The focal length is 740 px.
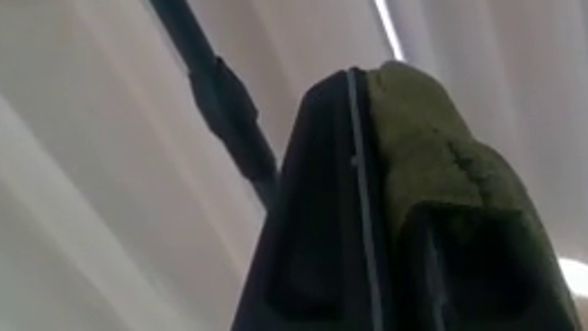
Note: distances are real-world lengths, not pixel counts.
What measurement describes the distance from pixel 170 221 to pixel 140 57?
26.9 cm

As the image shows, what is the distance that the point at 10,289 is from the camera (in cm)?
99.0

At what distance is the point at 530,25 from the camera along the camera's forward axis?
0.860 meters

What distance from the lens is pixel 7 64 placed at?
761 mm

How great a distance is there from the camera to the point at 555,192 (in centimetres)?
107.6

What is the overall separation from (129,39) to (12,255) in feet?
1.210

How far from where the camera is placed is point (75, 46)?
2.498ft

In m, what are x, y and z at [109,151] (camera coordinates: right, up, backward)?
(-0.218, 0.017, -0.865)

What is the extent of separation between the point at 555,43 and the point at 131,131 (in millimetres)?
522

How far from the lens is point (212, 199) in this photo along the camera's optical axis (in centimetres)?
93.9

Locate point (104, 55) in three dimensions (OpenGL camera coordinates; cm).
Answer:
(-20.2, 11.8, -77.4)

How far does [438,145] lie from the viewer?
13.2 centimetres

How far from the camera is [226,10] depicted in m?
0.750

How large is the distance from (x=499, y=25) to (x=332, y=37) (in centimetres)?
20.5

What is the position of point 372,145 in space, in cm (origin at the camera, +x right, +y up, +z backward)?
(1.5, 0.4, -13.9)

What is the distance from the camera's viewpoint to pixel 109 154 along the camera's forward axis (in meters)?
0.867
